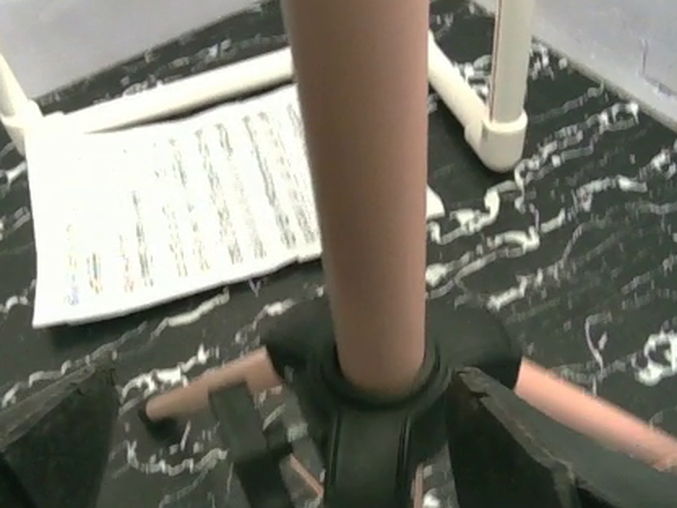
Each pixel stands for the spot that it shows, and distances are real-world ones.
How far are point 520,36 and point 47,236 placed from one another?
1.278ft

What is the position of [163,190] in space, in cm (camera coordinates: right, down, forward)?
(-15.0, -5.3, 59.8)

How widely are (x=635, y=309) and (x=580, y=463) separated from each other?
0.43 metres

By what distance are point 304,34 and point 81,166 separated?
563 millimetres

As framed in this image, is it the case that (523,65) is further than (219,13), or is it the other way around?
(219,13)

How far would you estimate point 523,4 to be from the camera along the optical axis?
1.554 ft

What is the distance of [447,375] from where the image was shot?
0.519 feet

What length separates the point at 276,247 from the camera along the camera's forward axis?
0.54 metres

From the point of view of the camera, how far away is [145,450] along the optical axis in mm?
441

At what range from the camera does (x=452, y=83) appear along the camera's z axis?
24.36 inches

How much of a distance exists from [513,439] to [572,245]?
0.45m

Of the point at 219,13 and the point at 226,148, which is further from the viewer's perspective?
the point at 219,13

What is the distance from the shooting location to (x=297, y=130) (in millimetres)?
633

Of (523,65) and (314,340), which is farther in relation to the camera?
(523,65)

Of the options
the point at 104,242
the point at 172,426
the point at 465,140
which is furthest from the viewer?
the point at 465,140

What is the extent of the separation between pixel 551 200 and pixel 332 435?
1.457 feet

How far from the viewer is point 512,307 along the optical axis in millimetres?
492

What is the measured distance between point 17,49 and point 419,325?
68.4 centimetres

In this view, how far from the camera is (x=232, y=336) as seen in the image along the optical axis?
1.625 feet

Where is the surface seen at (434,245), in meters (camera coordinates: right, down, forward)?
(0.071, -0.005, 0.535)

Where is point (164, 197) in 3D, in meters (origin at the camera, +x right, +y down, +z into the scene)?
(-0.147, -0.047, 0.592)

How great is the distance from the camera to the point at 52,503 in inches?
4.38

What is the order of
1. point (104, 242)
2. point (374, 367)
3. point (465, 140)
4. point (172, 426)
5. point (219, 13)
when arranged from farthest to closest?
point (219, 13) > point (465, 140) > point (104, 242) > point (172, 426) > point (374, 367)
